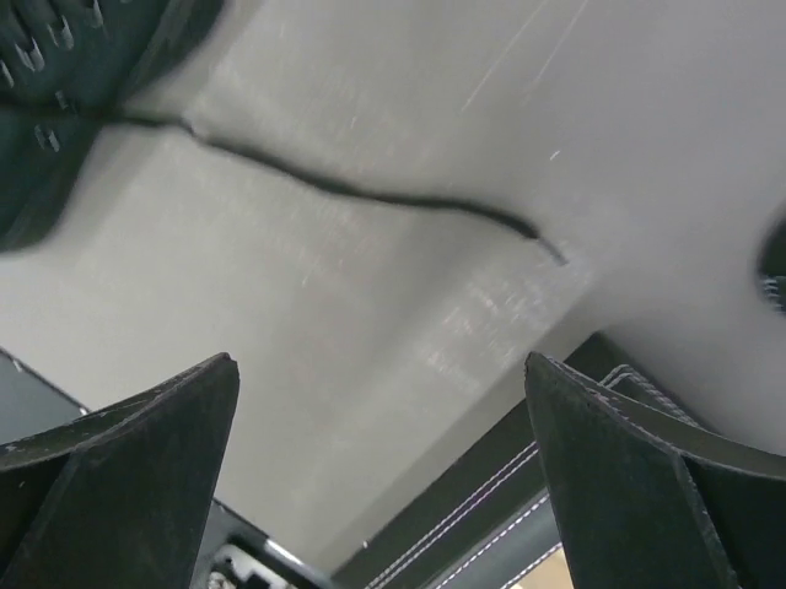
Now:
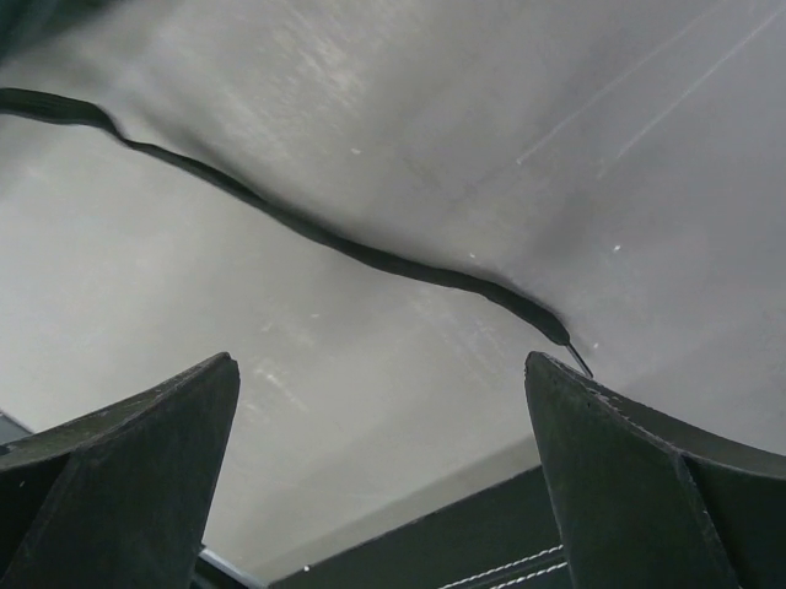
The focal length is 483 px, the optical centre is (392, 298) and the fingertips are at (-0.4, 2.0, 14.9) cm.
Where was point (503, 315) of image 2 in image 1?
[483, 224]
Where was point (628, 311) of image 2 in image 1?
[579, 204]
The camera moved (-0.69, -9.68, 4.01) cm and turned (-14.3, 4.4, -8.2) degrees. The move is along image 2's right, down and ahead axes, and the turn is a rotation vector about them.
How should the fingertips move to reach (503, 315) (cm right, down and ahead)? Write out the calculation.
Match in image 1: (483, 224)
Lens distortion: small
Without the rotation = (483, 224) rotated by (14.3, -4.4, 8.2) degrees = (469, 107)
Parallax in y = 107 - 315 = -208 px
Pixels from centre = 107 - 298 = -191 px
Depth = (focal length * move down - pixels from centre * move ahead) / parallax = (483 * (-9.68) - (-191) * 4.01) / (-208) = (-4675.44 - (-765.91)) / (-208) = -3909.53 / (-208) = 18.8 cm
Right of the camera = (x - centre x) * depth / focal length = (503 - 392) * 18.8 / 483 = 4.3 cm
Down from the camera = (y - centre y) * depth / focal length = (315 - 298) * 18.8 / 483 = 0.7 cm
Offset = (right, down, depth) - fingertips = (4.3, 0.7, 18.8) - (-0.4, 2.0, 14.9) = (4.7, -1.3, 3.9) cm
Between the fingers? no
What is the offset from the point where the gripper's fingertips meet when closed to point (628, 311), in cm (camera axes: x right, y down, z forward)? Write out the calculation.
Match in image 1: (579, 204)
Lens distortion: small
Without the rotation = (579, 204) rotated by (14.3, -4.4, 8.2) degrees = (571, 102)
Parallax in y = 102 - 311 = -209 px
Pixels from centre = 102 - 298 = -196 px
Depth = (focal length * move down - pixels from centre * move ahead) / parallax = (483 * (-9.68) - (-196) * 4.01) / (-209) = (-4675.44 - (-785.96)) / (-209) = -3889.48 / (-209) = 18.6 cm
Right of the camera = (x - centre x) * depth / focal length = (628 - 392) * 18.6 / 483 = 9.1 cm
Down from the camera = (y - centre y) * depth / focal length = (311 - 298) * 18.6 / 483 = 0.5 cm
Offset = (right, down, depth) - fingertips = (9.1, 0.5, 18.6) - (-0.4, 2.0, 14.9) = (9.5, -1.5, 3.7) cm
Between the fingers? no
